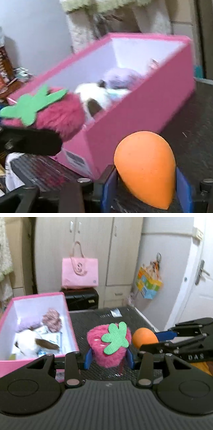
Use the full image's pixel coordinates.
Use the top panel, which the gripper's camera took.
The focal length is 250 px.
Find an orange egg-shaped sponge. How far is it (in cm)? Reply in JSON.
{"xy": [146, 170], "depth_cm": 13.5}
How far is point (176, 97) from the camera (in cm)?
43.1
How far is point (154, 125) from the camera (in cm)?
38.4
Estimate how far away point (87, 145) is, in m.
0.281
